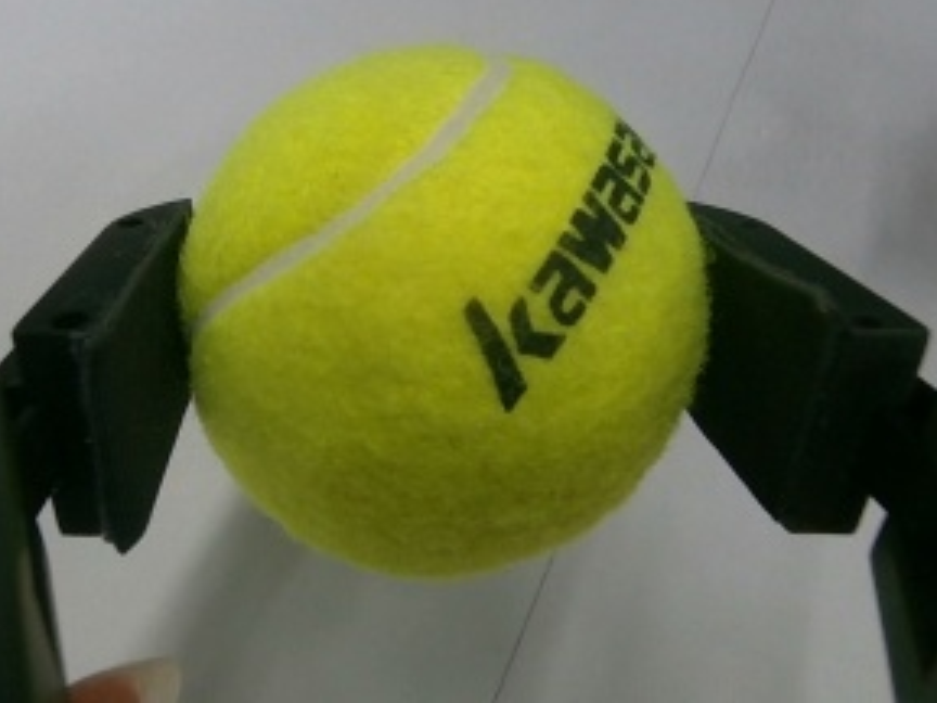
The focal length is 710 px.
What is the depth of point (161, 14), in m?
0.21
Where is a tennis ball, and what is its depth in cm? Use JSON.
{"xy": [444, 281], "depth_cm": 7.3}
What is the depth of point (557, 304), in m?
0.07
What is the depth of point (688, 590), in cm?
14.8
